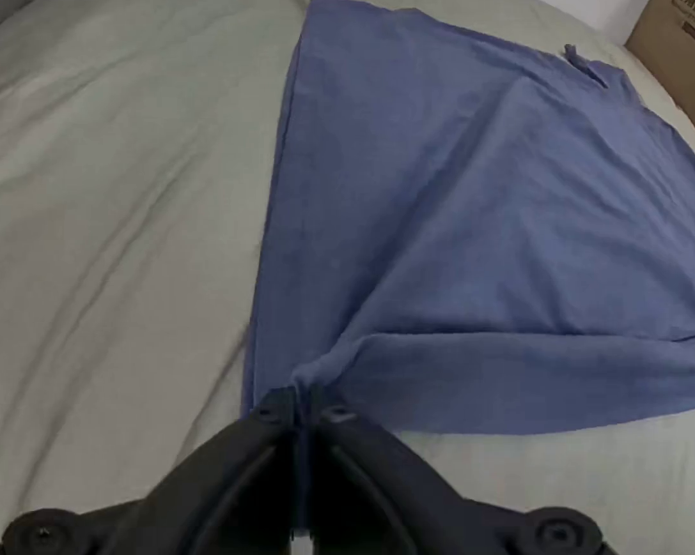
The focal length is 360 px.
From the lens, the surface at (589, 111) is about 34 centimeters away.
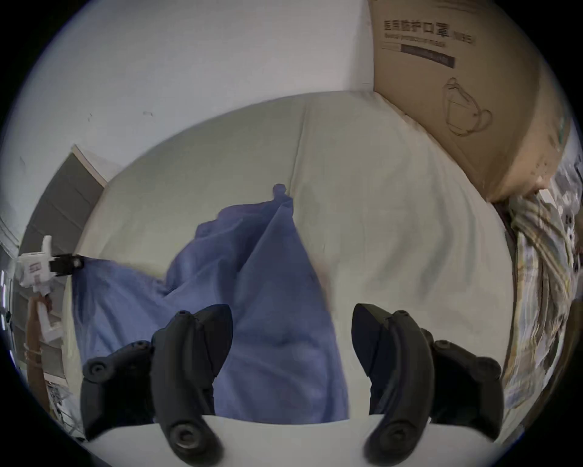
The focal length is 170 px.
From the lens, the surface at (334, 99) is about 42 centimeters away.
